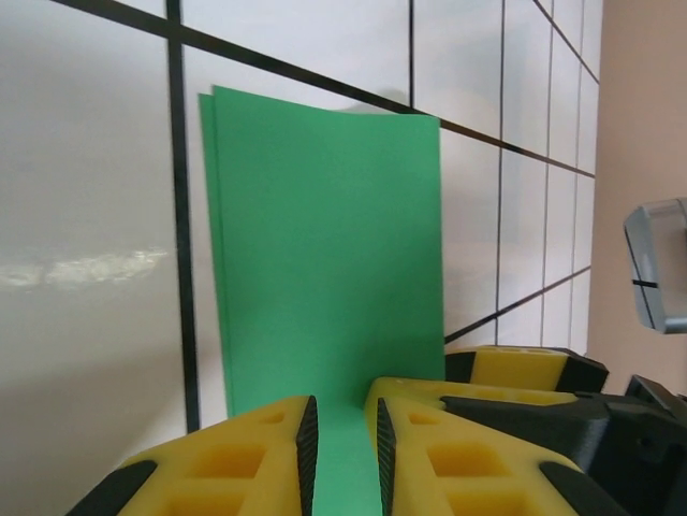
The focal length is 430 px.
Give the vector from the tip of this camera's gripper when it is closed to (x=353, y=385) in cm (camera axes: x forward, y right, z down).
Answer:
(5.2, 0.3, 0.8)

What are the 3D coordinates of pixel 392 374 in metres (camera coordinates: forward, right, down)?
(0.156, 0.019, 0.042)

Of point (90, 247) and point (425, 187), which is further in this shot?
point (425, 187)

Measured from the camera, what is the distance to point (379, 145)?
0.481ft

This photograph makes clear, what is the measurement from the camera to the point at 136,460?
2.57 inches

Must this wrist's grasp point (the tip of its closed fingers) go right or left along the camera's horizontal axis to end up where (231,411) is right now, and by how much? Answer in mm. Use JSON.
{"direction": "left", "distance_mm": 30}

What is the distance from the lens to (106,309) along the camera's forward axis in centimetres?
8.5

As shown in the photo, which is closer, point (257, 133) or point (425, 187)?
point (257, 133)

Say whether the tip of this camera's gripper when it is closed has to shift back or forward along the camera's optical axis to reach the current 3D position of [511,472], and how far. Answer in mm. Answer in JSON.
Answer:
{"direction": "back", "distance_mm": 32}

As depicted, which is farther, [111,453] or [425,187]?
[425,187]

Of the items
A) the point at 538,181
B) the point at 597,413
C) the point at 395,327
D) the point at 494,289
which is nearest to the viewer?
the point at 597,413

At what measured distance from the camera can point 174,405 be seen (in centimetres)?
9.7

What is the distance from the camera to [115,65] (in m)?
0.083

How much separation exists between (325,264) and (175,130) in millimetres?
59

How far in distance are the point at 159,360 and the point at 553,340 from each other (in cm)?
35.6

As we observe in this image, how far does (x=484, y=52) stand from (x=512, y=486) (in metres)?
0.219

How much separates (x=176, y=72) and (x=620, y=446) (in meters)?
0.135

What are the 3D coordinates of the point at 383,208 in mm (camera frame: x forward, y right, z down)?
(150, 15, -19)

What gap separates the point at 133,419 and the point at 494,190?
21.2 centimetres

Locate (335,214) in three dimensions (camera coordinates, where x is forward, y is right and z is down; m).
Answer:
(0.135, -0.002, -0.015)

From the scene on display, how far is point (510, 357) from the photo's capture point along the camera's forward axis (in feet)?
0.612

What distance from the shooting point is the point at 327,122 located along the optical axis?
0.130 meters

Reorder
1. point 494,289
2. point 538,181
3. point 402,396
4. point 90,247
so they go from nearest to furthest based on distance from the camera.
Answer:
point 90,247, point 402,396, point 494,289, point 538,181

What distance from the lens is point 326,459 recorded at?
0.138 metres

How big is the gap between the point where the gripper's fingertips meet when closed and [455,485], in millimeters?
38

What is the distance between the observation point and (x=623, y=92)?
0.505 metres

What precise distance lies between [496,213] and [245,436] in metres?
0.210
